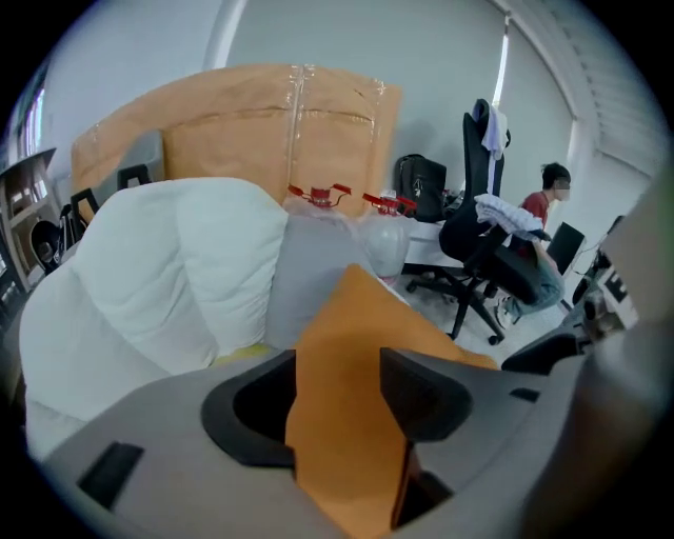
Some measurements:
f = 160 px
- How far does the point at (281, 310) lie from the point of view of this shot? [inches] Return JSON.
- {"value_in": 12.7}
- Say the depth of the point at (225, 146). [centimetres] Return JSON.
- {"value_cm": 46.5}
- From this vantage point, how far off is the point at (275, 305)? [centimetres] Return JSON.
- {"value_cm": 32.7}
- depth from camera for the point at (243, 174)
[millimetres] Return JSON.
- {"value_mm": 547}
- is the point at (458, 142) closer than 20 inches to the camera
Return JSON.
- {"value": false}
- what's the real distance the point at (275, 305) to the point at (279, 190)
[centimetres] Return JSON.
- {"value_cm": 51.8}
